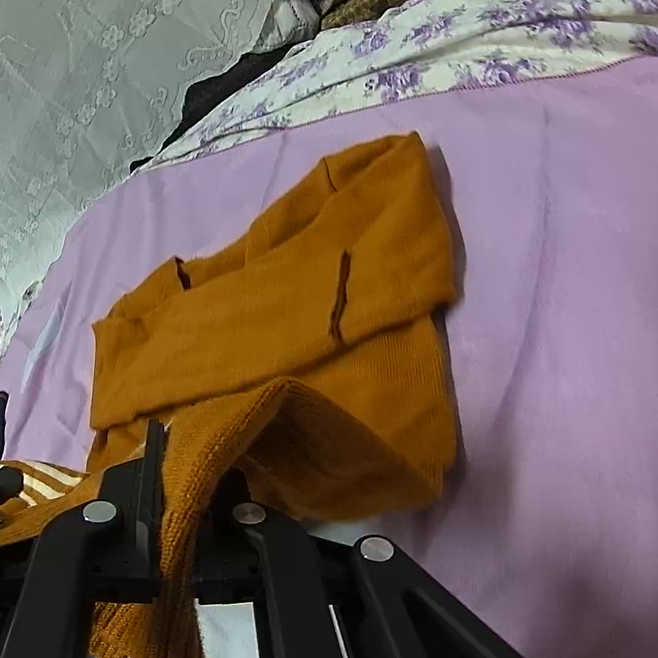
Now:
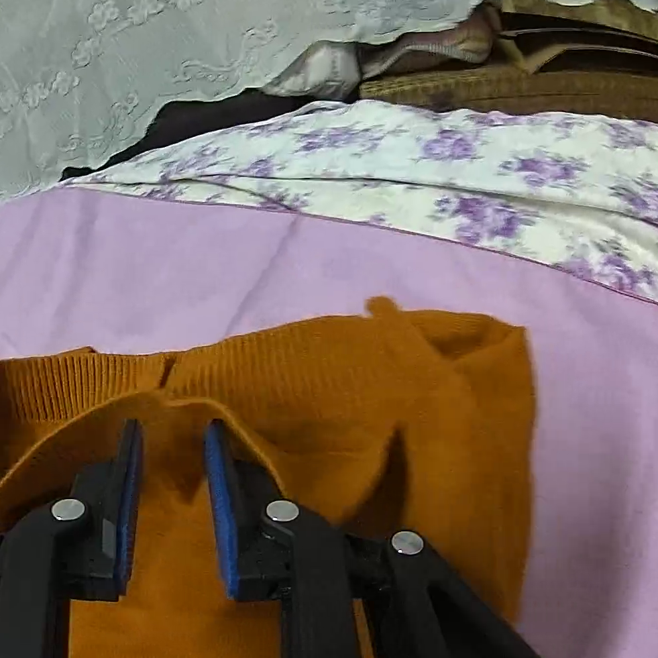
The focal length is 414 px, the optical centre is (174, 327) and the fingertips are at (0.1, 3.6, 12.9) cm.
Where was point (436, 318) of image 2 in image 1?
[355, 151]
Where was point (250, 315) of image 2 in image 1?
[268, 202]
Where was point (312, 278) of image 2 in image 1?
[299, 166]
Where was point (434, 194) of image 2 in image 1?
[364, 79]
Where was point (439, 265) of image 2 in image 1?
[372, 124]
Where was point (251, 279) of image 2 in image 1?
[266, 182]
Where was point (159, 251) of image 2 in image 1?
[209, 189]
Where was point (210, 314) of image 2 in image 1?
[245, 212]
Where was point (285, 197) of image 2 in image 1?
[277, 122]
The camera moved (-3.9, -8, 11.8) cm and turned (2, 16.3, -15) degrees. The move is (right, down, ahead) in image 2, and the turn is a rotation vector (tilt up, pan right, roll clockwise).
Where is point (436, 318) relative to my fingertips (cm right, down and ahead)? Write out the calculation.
Match in image 1: (355, 151)
Lens distortion: noticeable, but triangulation still works here
With the camera's turn undone = (355, 151) rotated by (-2, -16.3, 15) degrees = (260, 215)
Shift in x = 260 - 436 = -176 px
Pixels from centre = 260 - 174 = 86 px
Depth = (focal length * move right - pixels from centre * move ahead) / shift = (414 * (-3.9) - 86 * 11.8) / (-176) = (-1614.6 - 1014.8) / (-176) = -2629.4 / (-176) = 14.9 cm
Right of the camera ~ 11.1 cm
Down from the camera ~ -0.4 cm
Offset = (right, down, depth) - fingertips = (11.1, -0.4, 14.9) - (0.1, 3.6, 12.9) = (11.0, -4.0, 2.0) cm
Would the fingertips close on that exact spot? no
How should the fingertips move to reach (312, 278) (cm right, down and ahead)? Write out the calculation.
Match in image 1: (299, 166)
Lens distortion: too large to triangulate
Depth ~ 24.0 cm
Right of the camera ~ 8.4 cm
Down from the camera ~ -3.0 cm
Offset = (right, down, depth) - fingertips = (8.4, -3.0, 24.0) - (0.1, 3.6, 12.9) = (8.3, -6.6, 11.1) cm
Would the fingertips close on that exact spot? no
